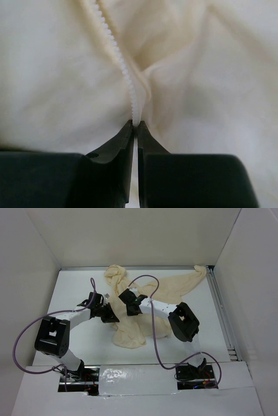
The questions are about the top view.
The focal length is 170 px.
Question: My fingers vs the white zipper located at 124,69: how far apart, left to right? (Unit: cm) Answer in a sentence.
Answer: The left-right offset of the white zipper located at 124,69 with respect to the end effector is 1.0 centimetres left.

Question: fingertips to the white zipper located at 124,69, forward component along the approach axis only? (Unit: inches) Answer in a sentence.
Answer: Projected onto the approach axis, the distance from the fingertips to the white zipper located at 124,69 comes to 1.2 inches.

